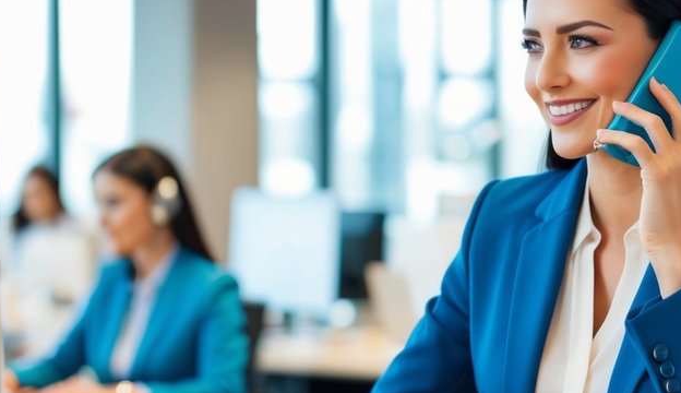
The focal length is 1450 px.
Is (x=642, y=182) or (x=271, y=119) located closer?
(x=642, y=182)

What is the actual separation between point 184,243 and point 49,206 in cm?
369

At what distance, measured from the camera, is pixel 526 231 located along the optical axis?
6.46 ft

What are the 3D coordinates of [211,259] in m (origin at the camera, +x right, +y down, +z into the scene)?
(-0.35, 0.17, 3.99)

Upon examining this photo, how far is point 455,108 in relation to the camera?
1029cm

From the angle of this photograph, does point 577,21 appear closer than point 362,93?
Yes

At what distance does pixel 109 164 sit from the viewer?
13.3 ft

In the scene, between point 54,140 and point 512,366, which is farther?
point 54,140

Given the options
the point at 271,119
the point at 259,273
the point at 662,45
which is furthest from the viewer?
the point at 271,119

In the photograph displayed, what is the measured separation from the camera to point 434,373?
2.00 metres

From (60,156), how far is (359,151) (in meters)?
2.25

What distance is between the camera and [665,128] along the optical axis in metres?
1.65

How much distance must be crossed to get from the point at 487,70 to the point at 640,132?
8736mm

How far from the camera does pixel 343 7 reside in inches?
380

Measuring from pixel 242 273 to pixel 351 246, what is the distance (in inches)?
22.1

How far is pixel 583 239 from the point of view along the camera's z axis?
1925 millimetres

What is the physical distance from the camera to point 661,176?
1.61m

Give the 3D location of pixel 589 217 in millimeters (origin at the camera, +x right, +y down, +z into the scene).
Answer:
(336, 29, 1945)

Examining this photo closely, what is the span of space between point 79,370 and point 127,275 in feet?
1.22

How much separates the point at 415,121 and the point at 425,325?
813 cm

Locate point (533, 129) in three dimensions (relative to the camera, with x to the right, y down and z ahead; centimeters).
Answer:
(144, -50, 1079)

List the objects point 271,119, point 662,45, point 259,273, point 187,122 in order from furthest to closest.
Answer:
point 271,119
point 187,122
point 259,273
point 662,45

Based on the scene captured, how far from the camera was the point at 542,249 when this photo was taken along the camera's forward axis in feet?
6.29
